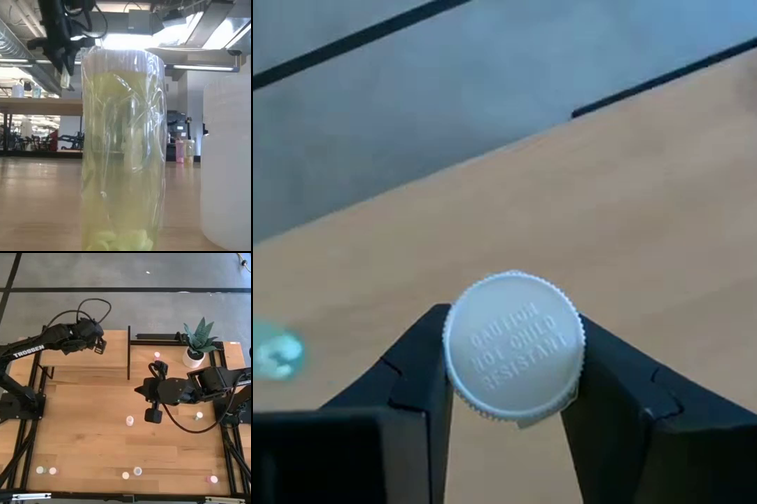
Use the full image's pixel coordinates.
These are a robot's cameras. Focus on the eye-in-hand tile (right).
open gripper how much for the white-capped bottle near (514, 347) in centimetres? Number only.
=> 2.7
